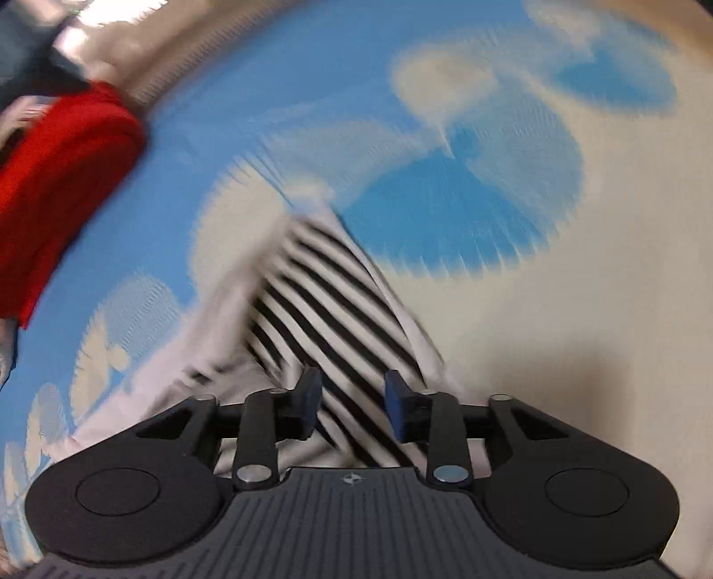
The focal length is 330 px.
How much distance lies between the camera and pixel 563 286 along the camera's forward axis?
0.20m

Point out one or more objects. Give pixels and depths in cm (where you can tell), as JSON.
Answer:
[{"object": "red cushion", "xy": [58, 187]}, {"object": "black-and-white striped cotton garment", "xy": [329, 303], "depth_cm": 26.2}]

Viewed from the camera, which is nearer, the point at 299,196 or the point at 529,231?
the point at 529,231

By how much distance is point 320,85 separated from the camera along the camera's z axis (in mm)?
413

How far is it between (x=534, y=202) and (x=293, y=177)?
247 mm

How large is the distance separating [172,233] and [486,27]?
0.56 m

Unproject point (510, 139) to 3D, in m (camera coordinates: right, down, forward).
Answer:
(0.147, -0.152, 0.267)

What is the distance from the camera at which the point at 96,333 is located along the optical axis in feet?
1.29

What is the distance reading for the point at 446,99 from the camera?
12.43 inches

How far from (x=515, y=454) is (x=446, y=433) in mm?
18

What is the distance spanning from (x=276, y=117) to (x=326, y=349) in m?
0.35

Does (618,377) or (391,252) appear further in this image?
(391,252)

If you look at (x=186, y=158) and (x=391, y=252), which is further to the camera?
(x=186, y=158)

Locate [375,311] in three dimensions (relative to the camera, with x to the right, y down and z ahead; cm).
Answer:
(1.5, 0.9, 24.7)

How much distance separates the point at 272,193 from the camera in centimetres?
34.7

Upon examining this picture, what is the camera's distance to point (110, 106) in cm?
49.9

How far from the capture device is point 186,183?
43.7cm

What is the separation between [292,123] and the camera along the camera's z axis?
0.39 meters
